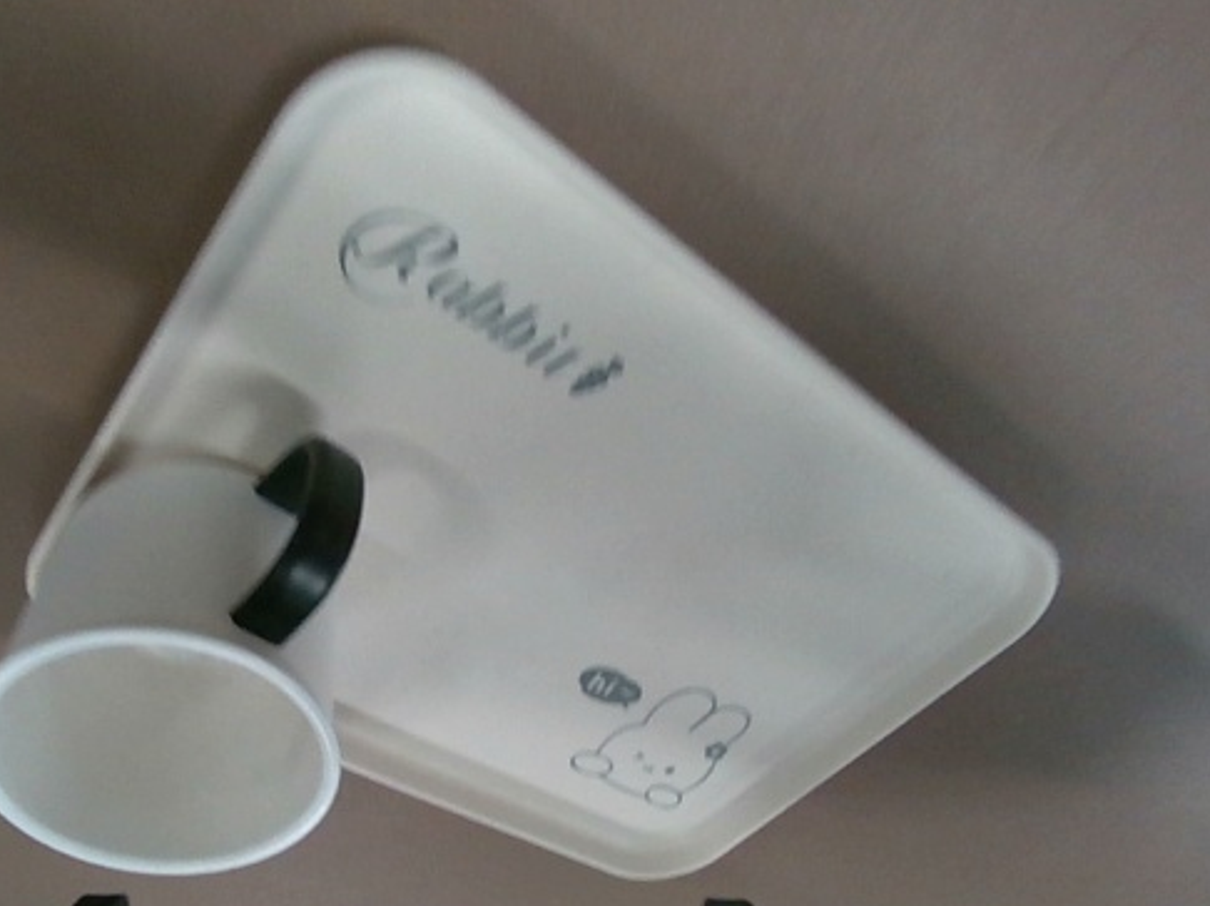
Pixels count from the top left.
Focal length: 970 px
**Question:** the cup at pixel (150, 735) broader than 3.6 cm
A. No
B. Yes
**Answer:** B

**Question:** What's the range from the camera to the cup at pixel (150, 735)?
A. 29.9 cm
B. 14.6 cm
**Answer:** A

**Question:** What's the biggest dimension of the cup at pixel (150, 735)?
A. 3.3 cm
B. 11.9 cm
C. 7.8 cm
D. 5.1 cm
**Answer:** B

